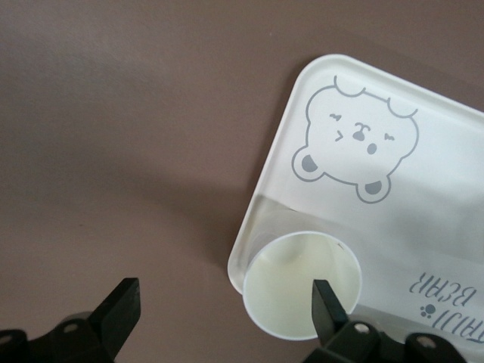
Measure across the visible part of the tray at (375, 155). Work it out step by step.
Real size ≈ 21.5 cm
Opposite edges: (354, 315), (420, 87)
Size in the image = √((420 − 354)² + (315 − 87)²) = 237 px
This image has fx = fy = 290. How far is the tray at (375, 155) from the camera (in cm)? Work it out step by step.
Depth = focal length × real size ÷ size in the image = 290 × 21.5 ÷ 237 = 26.3 cm
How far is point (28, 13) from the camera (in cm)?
22.2
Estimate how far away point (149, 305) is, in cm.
27.6
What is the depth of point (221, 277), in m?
0.274
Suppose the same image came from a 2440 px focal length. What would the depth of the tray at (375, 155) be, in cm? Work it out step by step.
Depth = focal length × real size ÷ size in the image = 2440 × 21.5 ÷ 237 = 221.4 cm
